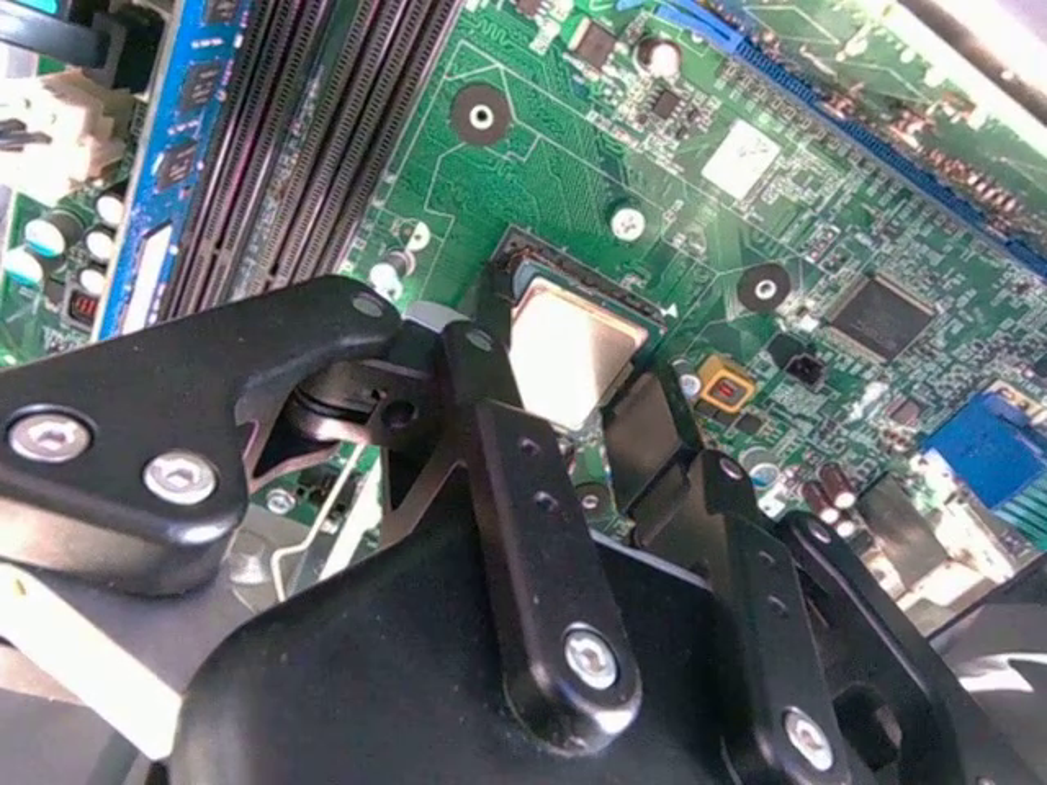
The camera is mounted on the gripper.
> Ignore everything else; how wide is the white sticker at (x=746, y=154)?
The width across the white sticker at (x=746, y=154) works out to 1.1 centimeters.
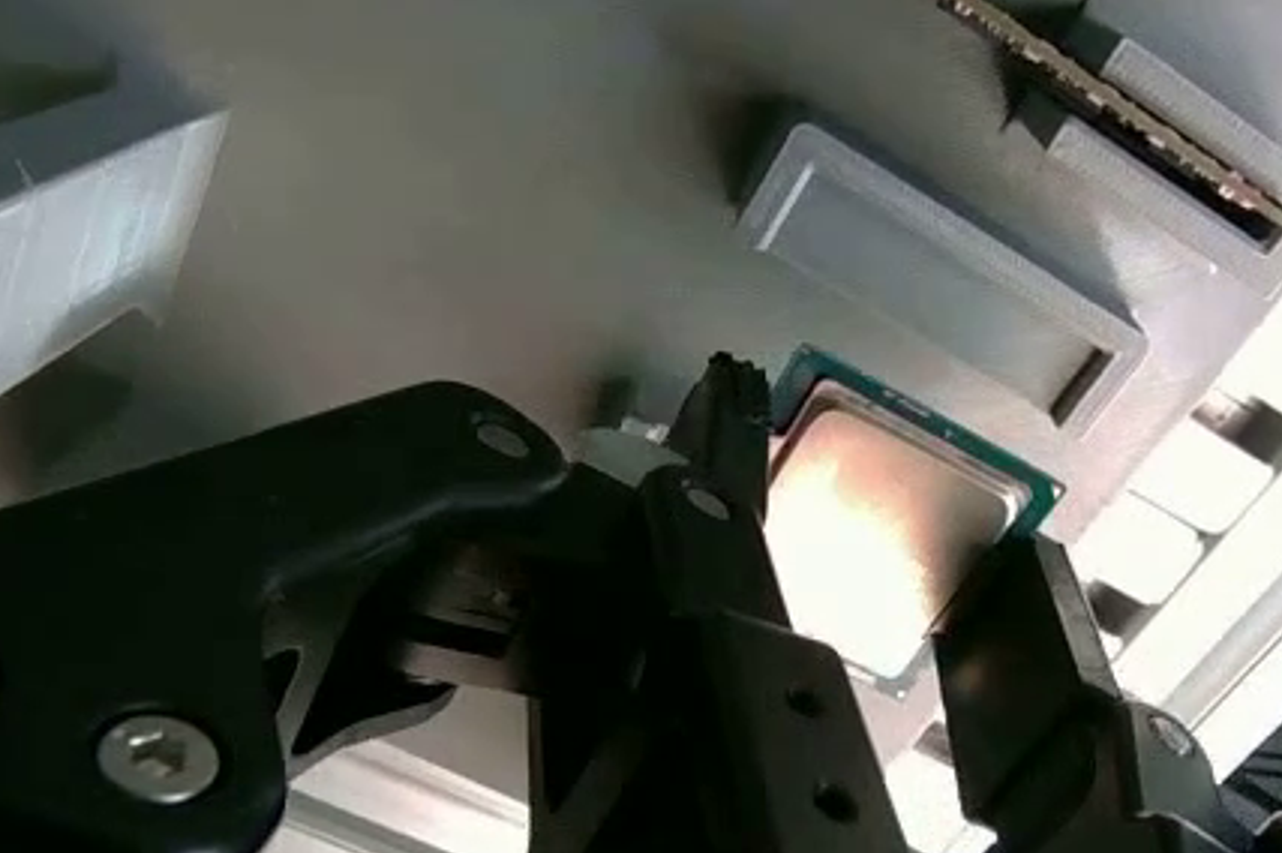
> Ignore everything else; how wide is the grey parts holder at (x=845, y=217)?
The width across the grey parts holder at (x=845, y=217) works out to 1.6 centimeters.
